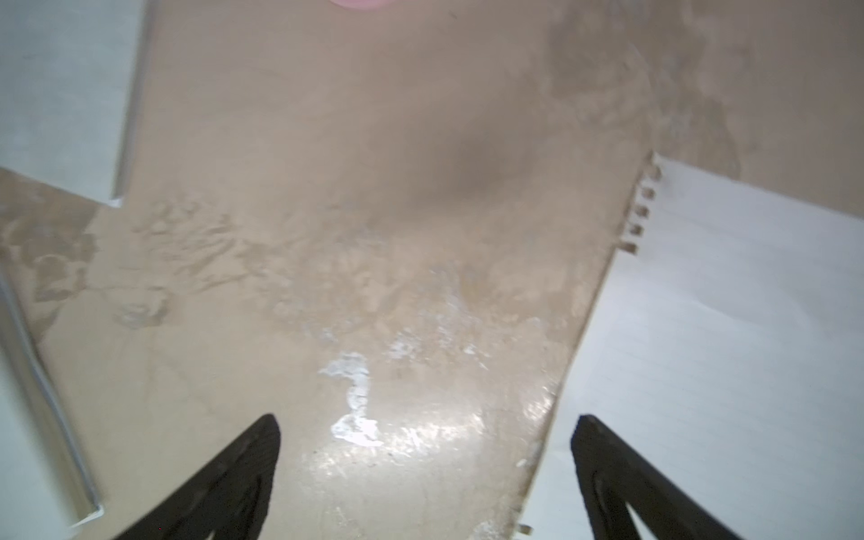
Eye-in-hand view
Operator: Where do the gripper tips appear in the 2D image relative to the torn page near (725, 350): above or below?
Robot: below
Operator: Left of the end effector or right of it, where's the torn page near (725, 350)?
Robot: right
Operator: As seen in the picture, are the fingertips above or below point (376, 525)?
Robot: above
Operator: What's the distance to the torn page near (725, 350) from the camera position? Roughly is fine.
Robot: 17 cm
